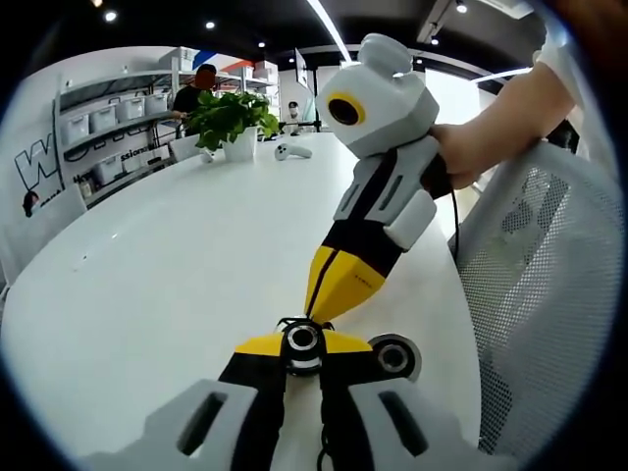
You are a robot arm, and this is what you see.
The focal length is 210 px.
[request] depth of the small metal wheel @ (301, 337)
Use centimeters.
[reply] approx. 12.6 cm
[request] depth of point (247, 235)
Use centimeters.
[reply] approx. 26.3 cm
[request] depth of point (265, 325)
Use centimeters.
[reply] approx. 15.1 cm
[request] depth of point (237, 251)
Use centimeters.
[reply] approx. 23.6 cm
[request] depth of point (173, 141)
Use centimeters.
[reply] approx. 93.9 cm
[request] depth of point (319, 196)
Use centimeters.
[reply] approx. 36.6 cm
